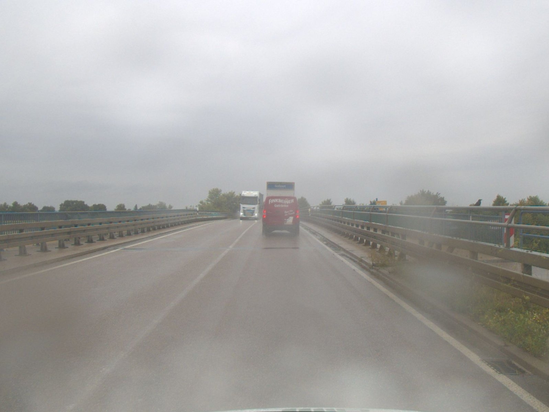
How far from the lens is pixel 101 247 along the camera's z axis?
18566mm

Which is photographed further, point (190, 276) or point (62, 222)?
point (62, 222)

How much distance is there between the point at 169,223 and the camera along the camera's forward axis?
34675 millimetres

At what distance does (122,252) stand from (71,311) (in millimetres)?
9787

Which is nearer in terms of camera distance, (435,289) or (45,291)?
(435,289)

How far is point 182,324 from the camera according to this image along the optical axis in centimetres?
704

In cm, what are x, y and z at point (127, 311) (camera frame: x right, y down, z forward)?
(-208, 143, 797)

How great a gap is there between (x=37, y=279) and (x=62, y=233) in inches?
231

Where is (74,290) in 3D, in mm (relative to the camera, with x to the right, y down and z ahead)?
(-3456, 1394, 9755)

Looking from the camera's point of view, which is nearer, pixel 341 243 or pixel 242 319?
pixel 242 319

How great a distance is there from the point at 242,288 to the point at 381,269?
3.96 metres

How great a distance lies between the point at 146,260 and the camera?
49.7 feet

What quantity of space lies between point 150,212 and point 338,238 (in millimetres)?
13882

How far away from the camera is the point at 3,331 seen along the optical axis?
21.9 ft

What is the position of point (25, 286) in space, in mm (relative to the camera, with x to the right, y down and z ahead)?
(-4509, 1381, 10233)

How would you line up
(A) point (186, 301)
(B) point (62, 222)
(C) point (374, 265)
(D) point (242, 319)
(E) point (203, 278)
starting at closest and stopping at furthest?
(D) point (242, 319), (A) point (186, 301), (E) point (203, 278), (C) point (374, 265), (B) point (62, 222)

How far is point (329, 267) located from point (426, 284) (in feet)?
12.4

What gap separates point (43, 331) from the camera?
6646 millimetres

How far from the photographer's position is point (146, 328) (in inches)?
269

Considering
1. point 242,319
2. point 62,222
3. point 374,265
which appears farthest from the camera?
point 62,222

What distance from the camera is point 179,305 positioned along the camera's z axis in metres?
8.33

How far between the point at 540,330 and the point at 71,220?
15.4m

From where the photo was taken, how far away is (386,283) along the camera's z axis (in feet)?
35.3
